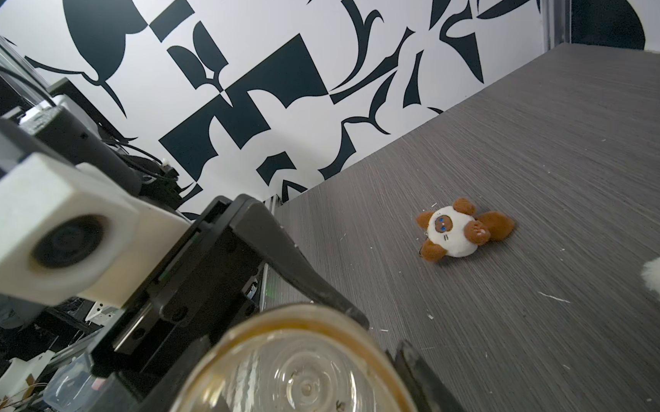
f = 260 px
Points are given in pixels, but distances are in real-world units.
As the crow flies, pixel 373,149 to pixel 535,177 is 38 cm.
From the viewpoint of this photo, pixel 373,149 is 71 cm away.
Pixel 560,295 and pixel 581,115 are 30 cm apart.
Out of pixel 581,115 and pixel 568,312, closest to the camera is pixel 568,312.
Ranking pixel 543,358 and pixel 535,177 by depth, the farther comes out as pixel 535,177.
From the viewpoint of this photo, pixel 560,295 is 27 cm away.
